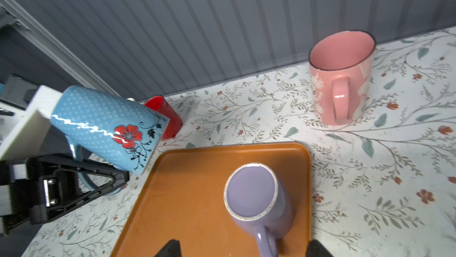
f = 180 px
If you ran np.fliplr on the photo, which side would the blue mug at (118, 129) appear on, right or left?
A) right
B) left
A
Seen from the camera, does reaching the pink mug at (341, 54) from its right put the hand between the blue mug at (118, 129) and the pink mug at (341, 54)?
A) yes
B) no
B
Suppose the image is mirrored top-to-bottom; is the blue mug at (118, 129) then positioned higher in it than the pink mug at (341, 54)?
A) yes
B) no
A
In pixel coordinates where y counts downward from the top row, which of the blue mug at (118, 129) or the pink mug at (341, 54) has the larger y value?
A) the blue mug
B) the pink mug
A
